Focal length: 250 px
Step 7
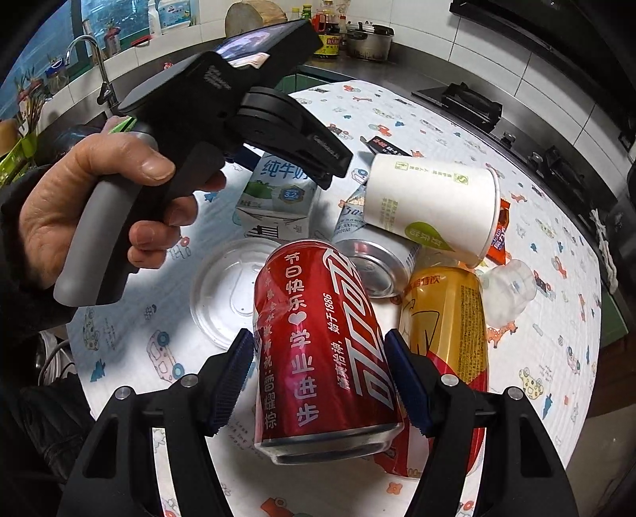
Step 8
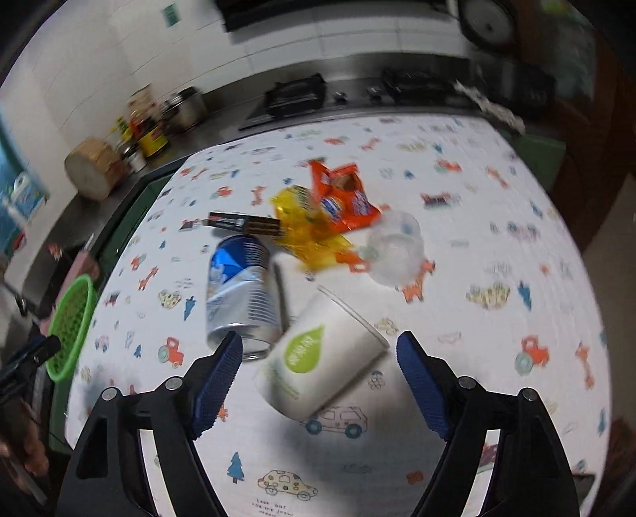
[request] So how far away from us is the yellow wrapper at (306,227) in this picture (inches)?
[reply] 10 inches.
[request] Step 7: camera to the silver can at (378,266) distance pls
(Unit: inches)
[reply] 6 inches.
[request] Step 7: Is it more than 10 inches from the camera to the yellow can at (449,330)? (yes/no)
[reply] No.
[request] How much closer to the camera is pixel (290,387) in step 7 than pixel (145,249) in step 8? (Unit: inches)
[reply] 12 inches.
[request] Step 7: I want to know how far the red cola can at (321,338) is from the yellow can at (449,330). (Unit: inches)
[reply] 3 inches.
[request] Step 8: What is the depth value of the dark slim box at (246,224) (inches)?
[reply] 9 inches.
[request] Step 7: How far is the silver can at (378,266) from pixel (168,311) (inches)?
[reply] 7 inches.
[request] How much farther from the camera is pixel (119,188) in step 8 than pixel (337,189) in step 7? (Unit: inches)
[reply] 18 inches.
